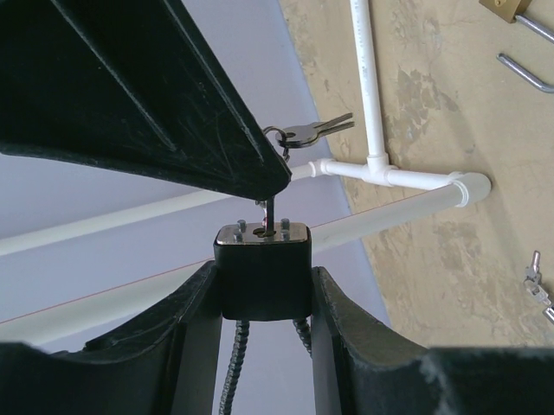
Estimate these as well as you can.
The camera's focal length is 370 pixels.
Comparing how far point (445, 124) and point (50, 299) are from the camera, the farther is point (50, 299).
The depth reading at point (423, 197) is 401 mm.
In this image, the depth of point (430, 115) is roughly 493 mm.
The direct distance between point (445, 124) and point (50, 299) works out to 666 mm.
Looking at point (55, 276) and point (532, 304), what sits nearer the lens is point (532, 304).
